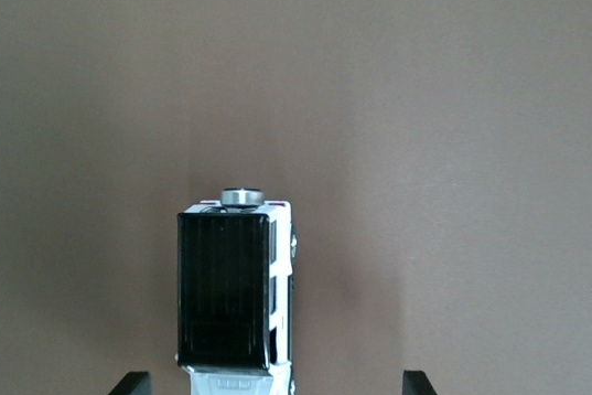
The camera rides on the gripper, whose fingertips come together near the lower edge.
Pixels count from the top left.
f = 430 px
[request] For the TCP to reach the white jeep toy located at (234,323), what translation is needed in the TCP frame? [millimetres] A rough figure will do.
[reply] 21 mm left, 13 mm up, 28 mm forward
